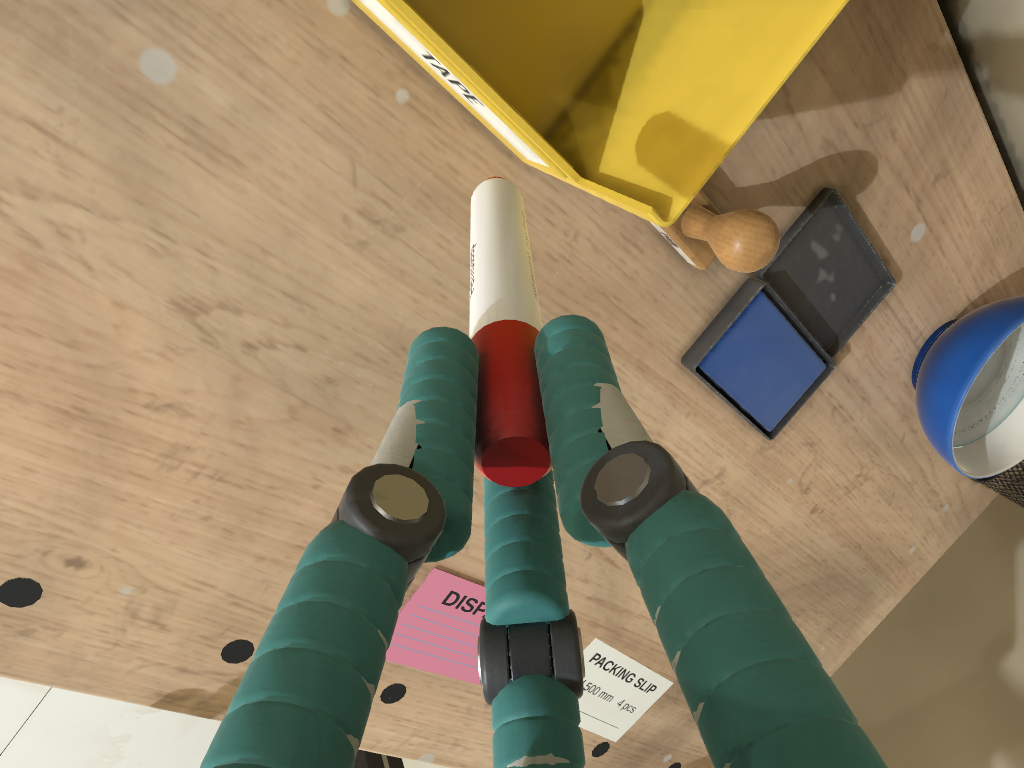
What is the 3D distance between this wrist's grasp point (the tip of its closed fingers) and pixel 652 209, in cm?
13.9

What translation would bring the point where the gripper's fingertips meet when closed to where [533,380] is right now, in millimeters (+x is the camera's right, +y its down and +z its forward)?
(4, -6, -4)

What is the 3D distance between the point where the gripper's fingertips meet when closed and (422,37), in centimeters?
17.5

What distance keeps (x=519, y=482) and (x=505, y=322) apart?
1.40 inches

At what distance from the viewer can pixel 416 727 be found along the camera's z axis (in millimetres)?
499

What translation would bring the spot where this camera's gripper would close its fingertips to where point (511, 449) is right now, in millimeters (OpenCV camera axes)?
(0, 6, -14)

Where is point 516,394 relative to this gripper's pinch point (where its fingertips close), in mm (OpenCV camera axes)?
(1, -3, -9)

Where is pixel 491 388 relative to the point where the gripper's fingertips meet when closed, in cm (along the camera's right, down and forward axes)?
(-0.4, -0.4, -0.6)

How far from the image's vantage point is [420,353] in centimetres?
12.4

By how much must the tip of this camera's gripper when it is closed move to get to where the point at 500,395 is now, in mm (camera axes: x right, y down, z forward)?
(-2, -3, -9)

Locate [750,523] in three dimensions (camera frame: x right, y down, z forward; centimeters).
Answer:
(19.5, 11.4, 55.3)

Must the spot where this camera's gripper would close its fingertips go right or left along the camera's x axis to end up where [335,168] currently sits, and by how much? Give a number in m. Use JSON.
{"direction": "left", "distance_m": 0.081}

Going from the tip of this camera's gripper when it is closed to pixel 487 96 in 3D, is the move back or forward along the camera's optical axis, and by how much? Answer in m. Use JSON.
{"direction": "forward", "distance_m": 0.128}

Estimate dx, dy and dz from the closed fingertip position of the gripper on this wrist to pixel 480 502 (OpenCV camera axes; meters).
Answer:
(-0.020, 0.070, 0.301)

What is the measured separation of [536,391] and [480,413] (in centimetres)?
1.1

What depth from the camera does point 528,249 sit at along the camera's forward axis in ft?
0.584

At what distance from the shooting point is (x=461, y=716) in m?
0.514

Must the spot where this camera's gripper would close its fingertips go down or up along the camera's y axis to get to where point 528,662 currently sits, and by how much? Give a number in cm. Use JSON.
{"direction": "down", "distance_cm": 3.8}

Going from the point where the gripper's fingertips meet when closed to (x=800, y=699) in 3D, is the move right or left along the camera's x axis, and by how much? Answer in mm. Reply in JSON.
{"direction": "right", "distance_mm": 26}

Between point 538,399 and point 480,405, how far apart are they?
11 mm
